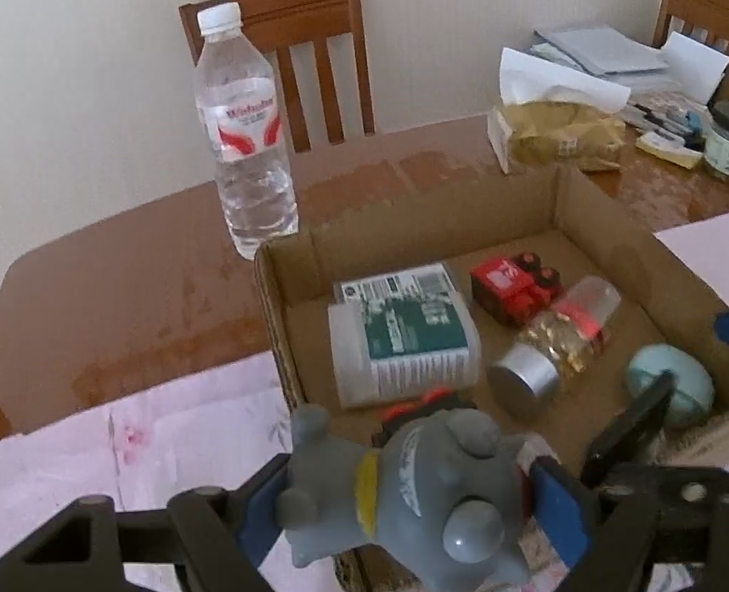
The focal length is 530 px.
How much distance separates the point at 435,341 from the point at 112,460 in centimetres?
23.4

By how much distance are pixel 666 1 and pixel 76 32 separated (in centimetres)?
151.1

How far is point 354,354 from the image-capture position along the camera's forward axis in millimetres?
284

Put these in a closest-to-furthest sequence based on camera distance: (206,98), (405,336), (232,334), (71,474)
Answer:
(405,336) → (71,474) → (206,98) → (232,334)

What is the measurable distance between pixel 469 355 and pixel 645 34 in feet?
5.120

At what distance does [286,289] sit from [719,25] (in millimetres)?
1355

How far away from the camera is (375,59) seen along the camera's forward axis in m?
1.195

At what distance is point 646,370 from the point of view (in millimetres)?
280

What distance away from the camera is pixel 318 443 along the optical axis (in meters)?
0.137

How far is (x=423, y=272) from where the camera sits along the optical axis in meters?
0.387

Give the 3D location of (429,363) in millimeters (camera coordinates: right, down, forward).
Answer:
(35, 37, 282)

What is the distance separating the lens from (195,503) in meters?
0.092

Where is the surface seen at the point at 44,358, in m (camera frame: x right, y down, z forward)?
(-0.294, 0.050, 0.416)

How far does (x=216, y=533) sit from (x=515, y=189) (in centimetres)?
36.8

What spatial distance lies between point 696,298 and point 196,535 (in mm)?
312

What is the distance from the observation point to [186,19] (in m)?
0.945

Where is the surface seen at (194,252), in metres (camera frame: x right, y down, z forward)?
(-0.166, -0.044, 0.494)

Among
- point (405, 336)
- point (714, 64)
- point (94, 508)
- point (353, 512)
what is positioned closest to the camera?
point (94, 508)

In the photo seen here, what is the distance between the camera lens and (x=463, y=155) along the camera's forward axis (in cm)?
56.1

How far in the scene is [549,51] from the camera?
1146 millimetres

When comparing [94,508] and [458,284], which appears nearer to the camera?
[94,508]

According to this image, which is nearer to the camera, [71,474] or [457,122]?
[71,474]
